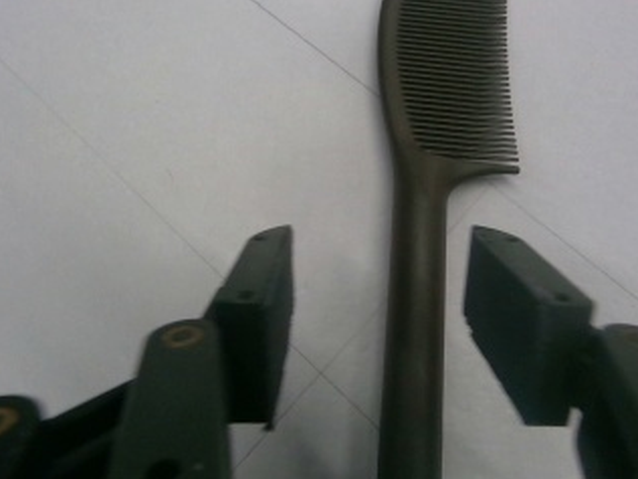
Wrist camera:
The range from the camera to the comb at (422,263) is 145 mm.
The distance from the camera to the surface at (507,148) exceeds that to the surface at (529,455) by 22 mm.
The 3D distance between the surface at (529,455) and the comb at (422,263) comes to 71 mm.
